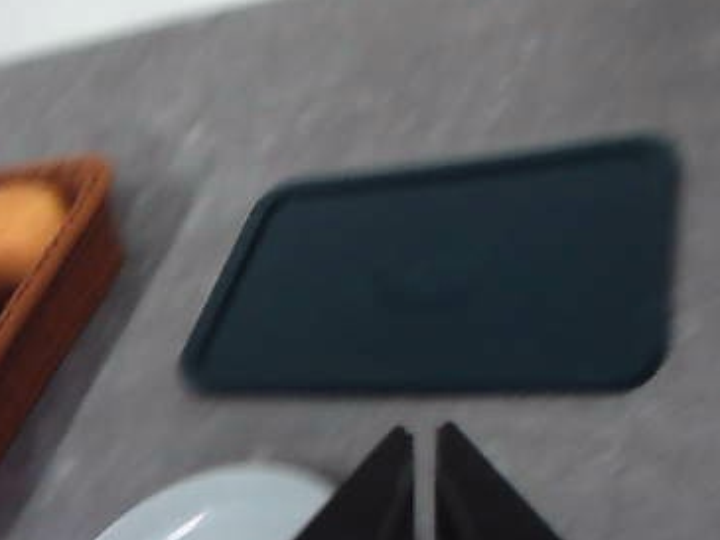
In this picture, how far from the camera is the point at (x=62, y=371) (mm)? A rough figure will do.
556 mm

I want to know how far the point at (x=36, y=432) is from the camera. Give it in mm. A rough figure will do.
529 mm

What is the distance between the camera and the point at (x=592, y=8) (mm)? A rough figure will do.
572 mm

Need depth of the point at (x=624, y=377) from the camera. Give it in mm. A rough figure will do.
371 mm

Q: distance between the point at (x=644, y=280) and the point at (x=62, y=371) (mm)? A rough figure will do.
351 mm

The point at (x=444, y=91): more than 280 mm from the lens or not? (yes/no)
yes

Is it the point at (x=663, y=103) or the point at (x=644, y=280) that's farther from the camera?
the point at (x=663, y=103)

